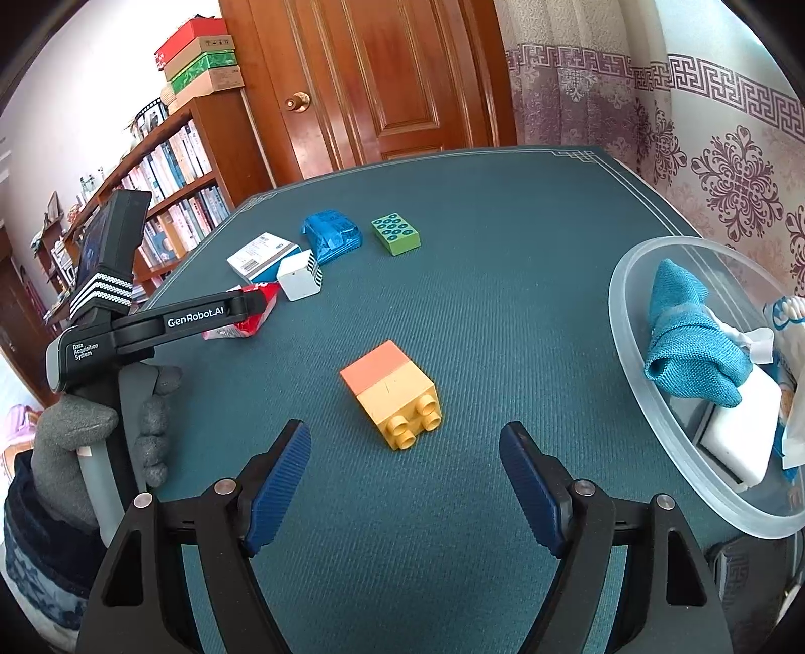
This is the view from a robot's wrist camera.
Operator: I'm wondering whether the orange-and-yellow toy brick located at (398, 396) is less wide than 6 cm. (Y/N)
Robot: Y.
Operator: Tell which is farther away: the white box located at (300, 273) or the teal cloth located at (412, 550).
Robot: The white box.
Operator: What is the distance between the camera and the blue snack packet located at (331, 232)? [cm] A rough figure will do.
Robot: 29 cm.
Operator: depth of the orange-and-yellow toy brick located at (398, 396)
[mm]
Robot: 136 mm.
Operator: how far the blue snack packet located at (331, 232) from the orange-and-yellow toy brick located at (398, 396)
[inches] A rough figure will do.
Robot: 9 in.
